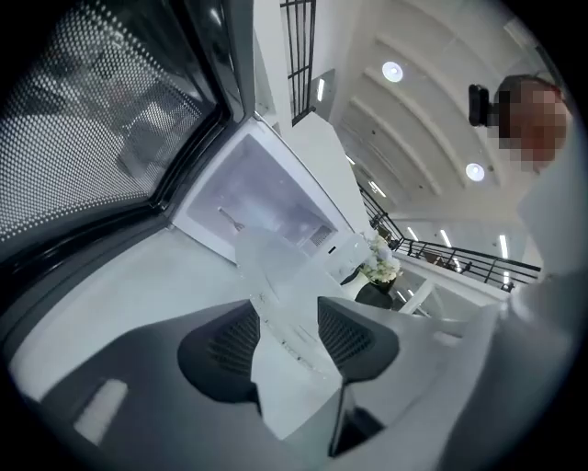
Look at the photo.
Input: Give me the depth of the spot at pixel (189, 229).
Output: 22.6 cm.
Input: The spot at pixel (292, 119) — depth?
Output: 278.3 cm.
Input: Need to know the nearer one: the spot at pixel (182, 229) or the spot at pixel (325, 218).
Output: The spot at pixel (182, 229).
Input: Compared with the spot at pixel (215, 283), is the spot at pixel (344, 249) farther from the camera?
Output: Yes.
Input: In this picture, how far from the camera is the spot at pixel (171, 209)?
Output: 17.1 cm.
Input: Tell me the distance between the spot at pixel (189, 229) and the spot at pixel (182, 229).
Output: 1.5 cm.
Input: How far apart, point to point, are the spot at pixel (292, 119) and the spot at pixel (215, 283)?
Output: 385.1 cm.
